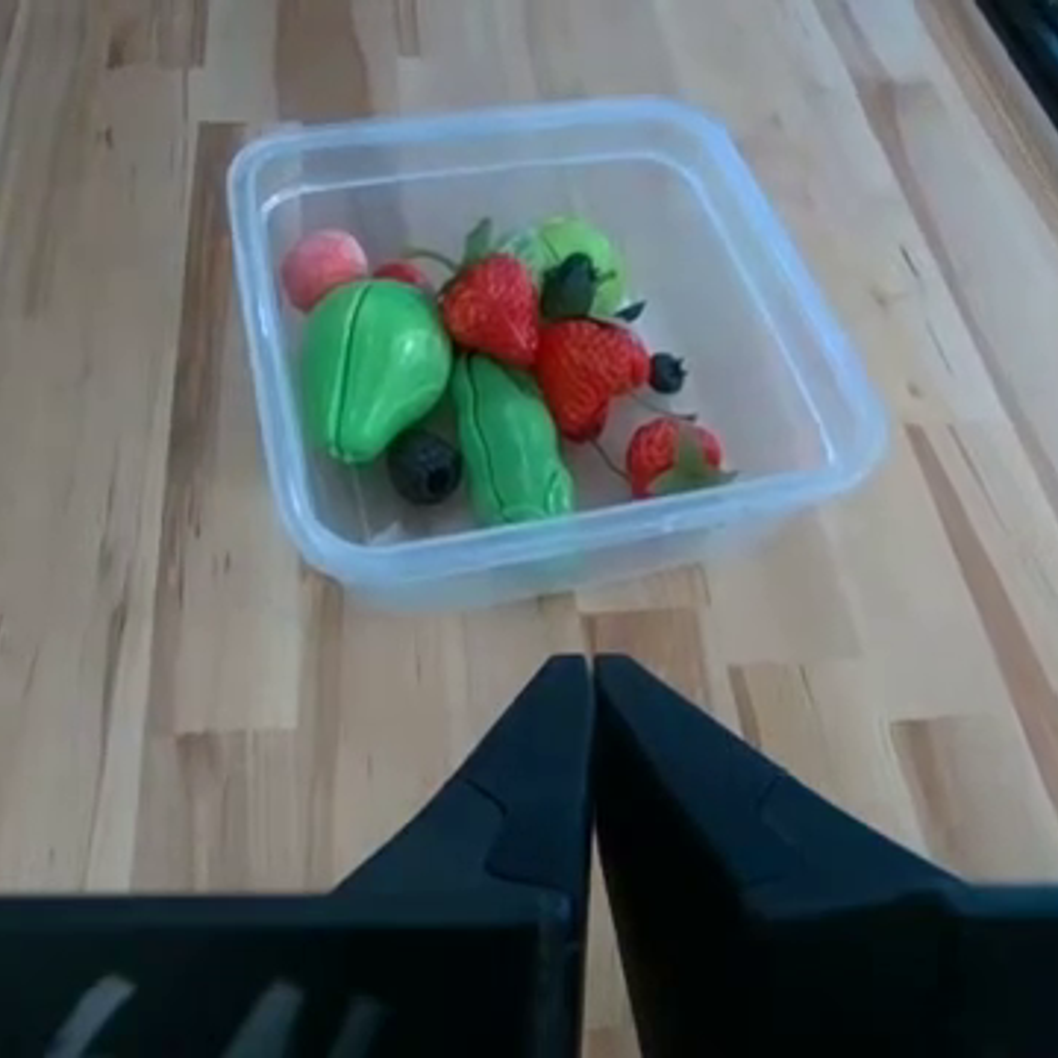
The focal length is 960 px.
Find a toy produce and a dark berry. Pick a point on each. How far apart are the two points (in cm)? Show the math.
Toy produce: at (377, 348), depth ≈ 30.2 cm
Dark berry: at (421, 456), depth ≈ 31.6 cm
Gap in the image plane ≈ 3.6 cm
Depth gap = 31.6 − 30.2 = 1.4 cm
Straight-line distance = √(gap in the image plane² + depth gap²) = √(3.6² + 1.4²) = 3.9 cm
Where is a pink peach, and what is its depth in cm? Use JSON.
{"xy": [324, 263], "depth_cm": 32.2}
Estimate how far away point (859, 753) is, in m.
0.293
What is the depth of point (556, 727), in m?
0.084
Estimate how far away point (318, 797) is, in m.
0.272
